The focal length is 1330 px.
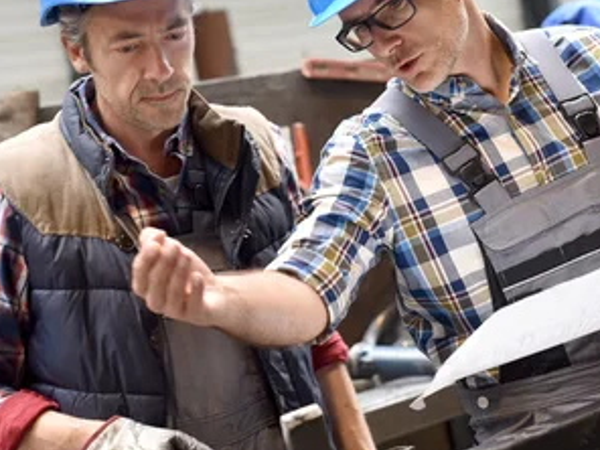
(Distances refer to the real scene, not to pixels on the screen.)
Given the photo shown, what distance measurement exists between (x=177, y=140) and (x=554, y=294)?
26.0 inches

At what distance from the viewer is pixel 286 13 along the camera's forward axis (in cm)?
776

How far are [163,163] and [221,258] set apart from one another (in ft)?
0.52

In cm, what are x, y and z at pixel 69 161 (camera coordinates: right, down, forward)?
(-29, -8, 169)

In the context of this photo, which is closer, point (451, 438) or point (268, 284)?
point (268, 284)

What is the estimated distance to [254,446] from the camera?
1.70m

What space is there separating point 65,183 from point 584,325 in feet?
2.27

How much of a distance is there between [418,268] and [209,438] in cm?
34

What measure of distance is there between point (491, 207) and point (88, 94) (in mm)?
571

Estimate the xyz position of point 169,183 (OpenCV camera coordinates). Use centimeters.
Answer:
(-17, -5, 172)

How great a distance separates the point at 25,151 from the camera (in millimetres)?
1694

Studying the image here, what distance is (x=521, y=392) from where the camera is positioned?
1.59 m

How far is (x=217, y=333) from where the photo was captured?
1.70 meters

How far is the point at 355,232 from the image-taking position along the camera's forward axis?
1.58 metres

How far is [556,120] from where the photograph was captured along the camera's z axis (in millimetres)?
1641

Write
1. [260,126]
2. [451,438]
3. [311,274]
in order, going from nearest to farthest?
[311,274], [260,126], [451,438]

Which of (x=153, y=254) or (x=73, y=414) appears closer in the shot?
(x=153, y=254)

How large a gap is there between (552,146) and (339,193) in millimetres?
273

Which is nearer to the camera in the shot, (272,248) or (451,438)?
(272,248)

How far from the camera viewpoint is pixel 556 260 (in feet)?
5.23

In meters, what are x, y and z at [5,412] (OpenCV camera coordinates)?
(-0.35, 0.22, 1.58)

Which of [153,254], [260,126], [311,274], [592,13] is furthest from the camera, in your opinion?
[592,13]

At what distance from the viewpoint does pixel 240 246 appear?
5.63ft
